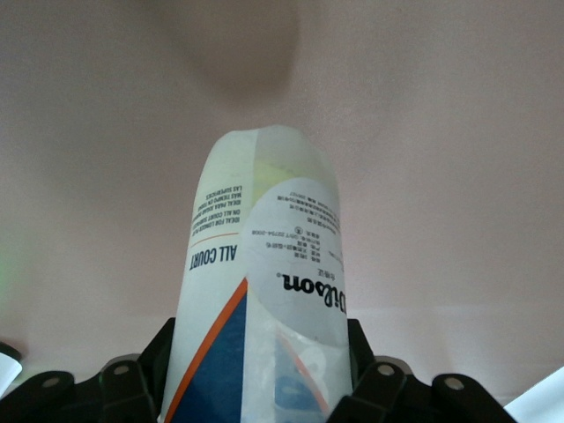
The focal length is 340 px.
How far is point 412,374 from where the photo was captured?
110 millimetres

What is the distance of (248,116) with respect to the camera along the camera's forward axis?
24.5 centimetres

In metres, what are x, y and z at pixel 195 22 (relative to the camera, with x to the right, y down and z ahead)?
(-0.053, -0.114, 0.200)

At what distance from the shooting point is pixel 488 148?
0.269 m

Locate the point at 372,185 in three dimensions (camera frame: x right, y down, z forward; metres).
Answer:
(0.075, -0.026, 0.294)

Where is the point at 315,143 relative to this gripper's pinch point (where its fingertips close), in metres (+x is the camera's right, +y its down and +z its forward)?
(0.034, -0.118, 0.098)

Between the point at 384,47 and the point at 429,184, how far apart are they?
130 mm

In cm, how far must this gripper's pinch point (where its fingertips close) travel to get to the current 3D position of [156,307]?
32.3

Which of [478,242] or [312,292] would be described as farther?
[478,242]

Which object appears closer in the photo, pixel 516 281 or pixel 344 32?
pixel 344 32

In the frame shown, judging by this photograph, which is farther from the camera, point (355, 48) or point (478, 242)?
point (478, 242)

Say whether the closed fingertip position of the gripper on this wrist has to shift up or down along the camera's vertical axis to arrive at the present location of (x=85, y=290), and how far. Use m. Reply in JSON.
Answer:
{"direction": "down", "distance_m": 0.028}

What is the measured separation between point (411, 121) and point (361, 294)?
0.244m

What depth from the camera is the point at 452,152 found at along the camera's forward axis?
271mm

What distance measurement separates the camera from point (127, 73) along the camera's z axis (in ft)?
0.723

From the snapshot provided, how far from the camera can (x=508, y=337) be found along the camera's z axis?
0.531 m

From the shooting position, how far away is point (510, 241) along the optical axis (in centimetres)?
35.5

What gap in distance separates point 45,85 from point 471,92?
288 mm

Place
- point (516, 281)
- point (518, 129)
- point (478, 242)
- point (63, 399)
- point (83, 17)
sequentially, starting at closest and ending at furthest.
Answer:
point (63, 399), point (83, 17), point (518, 129), point (478, 242), point (516, 281)

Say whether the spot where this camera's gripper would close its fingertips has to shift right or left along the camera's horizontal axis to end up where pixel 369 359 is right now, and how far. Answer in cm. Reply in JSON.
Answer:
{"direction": "right", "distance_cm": 4.0}

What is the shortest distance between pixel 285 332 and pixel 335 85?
0.178 m

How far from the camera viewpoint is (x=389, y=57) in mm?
217

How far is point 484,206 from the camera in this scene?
31.6 centimetres

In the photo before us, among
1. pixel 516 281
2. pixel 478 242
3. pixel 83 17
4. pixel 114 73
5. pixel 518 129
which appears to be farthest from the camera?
pixel 516 281

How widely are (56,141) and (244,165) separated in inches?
7.72

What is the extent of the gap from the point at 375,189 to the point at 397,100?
0.274 ft

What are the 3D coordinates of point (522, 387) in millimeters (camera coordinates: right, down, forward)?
(504, 366, 720)
